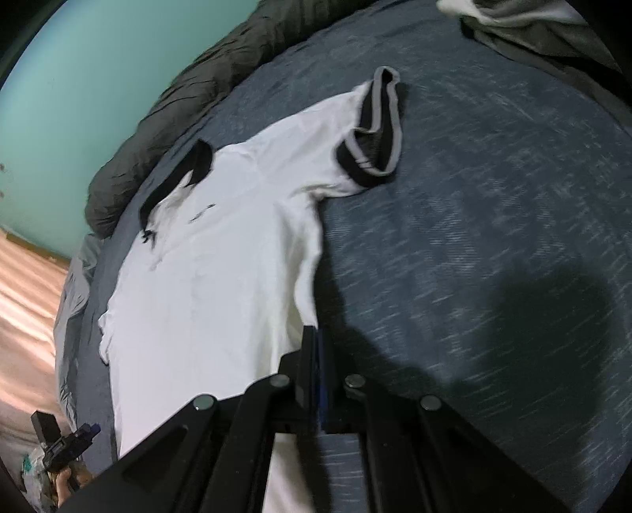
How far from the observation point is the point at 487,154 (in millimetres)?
121

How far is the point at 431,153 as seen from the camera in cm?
14.9

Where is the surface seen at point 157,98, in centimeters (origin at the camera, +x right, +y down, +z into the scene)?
(-70.5, -76.4, 70.3)

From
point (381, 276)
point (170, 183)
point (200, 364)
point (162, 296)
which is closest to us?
point (381, 276)

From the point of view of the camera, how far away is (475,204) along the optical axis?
119mm

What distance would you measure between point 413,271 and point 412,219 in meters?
0.035

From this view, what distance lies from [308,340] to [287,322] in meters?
0.038

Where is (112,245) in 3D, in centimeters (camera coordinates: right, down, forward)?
(-86.6, -10.4, 76.8)

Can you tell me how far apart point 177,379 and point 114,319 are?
34.1 centimetres

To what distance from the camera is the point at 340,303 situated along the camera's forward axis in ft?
0.493

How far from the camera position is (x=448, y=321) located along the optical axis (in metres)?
0.108

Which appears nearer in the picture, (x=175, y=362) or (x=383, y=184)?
(x=383, y=184)

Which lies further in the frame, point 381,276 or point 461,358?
point 381,276

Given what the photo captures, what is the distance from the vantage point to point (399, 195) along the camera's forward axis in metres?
0.155

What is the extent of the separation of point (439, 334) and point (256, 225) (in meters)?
0.169

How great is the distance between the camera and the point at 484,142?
125mm

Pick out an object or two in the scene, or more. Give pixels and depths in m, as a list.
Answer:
- shirt [205, 268]: 0.235 m

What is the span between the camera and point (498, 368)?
84 millimetres
